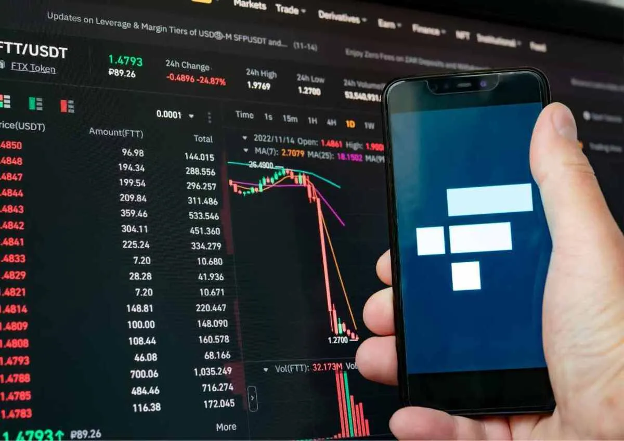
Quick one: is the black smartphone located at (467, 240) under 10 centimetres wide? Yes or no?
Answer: Yes
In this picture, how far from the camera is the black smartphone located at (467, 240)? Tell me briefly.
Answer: Around 52.5 centimetres.
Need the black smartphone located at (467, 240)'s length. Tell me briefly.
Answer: 14.7 centimetres or so.
